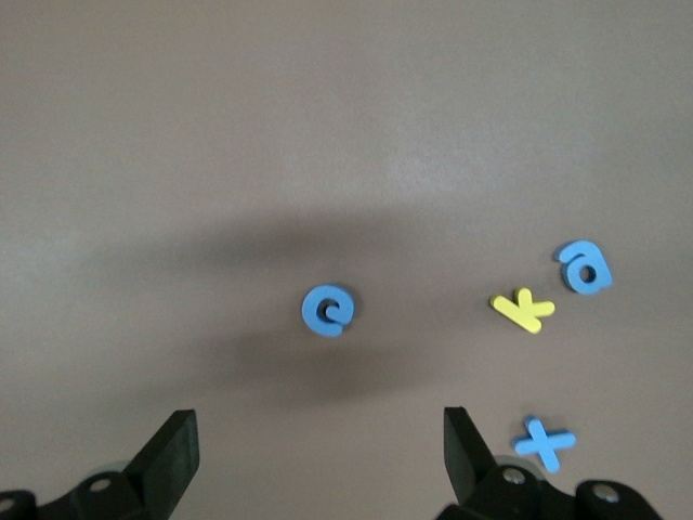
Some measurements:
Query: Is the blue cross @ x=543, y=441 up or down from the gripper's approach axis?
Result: down
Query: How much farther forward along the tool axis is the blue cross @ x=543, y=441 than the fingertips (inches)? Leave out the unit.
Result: 3.6
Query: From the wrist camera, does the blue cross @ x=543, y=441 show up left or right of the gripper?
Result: right
